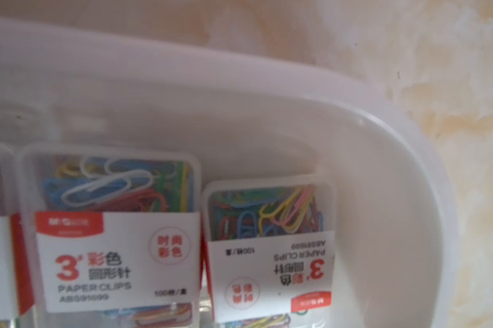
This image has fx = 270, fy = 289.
**Looking at the matt paper label seen at (269, 273), how wide is it?**
about 0.031 m

**how long the matt paper label seen at (269, 273) in real life**
about 0.048 m

